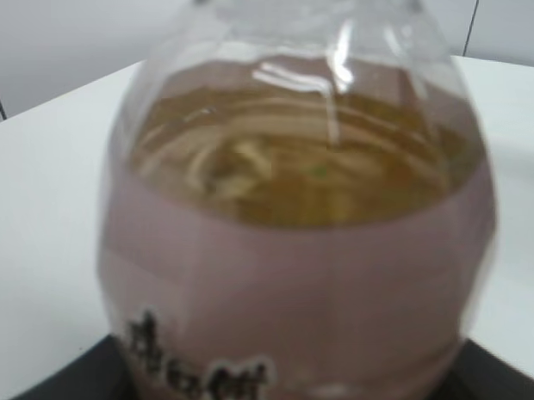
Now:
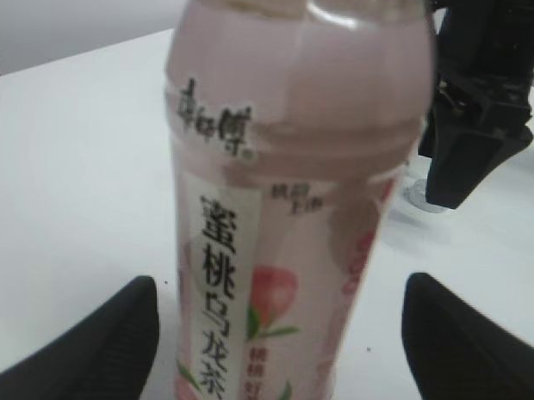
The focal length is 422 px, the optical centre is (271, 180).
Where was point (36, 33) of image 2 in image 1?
[37, 72]
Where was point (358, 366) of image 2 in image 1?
out of view
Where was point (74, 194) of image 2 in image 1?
[80, 272]
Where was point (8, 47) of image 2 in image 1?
[10, 91]
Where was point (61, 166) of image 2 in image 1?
[65, 237]
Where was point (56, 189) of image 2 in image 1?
[60, 268]
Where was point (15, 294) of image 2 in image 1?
out of view
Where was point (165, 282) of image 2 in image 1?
hidden
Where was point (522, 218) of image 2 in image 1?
out of view
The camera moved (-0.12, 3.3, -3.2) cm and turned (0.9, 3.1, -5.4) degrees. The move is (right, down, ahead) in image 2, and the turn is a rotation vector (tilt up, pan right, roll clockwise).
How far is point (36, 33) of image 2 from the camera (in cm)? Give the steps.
Match in image 1: (37, 72)
Lens distortion: small
Corrected for the turn = (37, 72) rotated by (-0.9, -3.1, 5.4) degrees = (19, 53)
Shift in y = 53 - 33 = 20 px
Pixels from centre = 53 - 180 = -127 px
Depth = (focal length · move down - pixels from centre · move ahead) / shift = (422 · 3.3 - (-127) · (-3.2)) / 20 = (1392.6 - 406.4) / 20 = 986.2 / 20 = 49.3 cm
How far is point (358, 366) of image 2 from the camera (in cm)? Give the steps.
Match in image 1: out of view, so can't triangulate
Depth ≈ 17.8 cm
